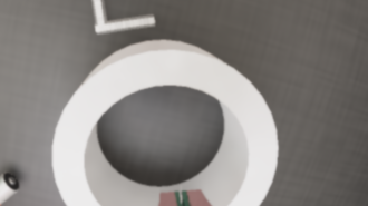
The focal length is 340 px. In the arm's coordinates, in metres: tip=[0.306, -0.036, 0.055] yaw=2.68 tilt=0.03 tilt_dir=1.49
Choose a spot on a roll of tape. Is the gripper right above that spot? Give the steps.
Roll of tape: at (136, 203)
Going straight down, the gripper lands at: (168, 141)
Gap right in the image ≈ -0.020 m
Gap up in the image ≈ -0.027 m
Image right, in the arm's axes = (cos(yaw), sin(yaw)) = (cos(2.68), sin(2.68)) = (-0.895, 0.445)
Image up, in the arm's axes = (-sin(yaw), cos(yaw)) = (-0.445, -0.895)
Move = gap right * image right + gap up * image up = -0.020 * (-0.895, 0.445) + (-0.027) * (-0.445, -0.895) = (0.030, 0.015) m
Goal = tip + move = (0.306, -0.036) + (0.030, 0.015) = (0.336, -0.021) m
Length of the move = sqrt(0.030^2 + 0.015^2) = 0.034 m
Lined up (within 0.02 m)? 0.034 >= 0.02, so no
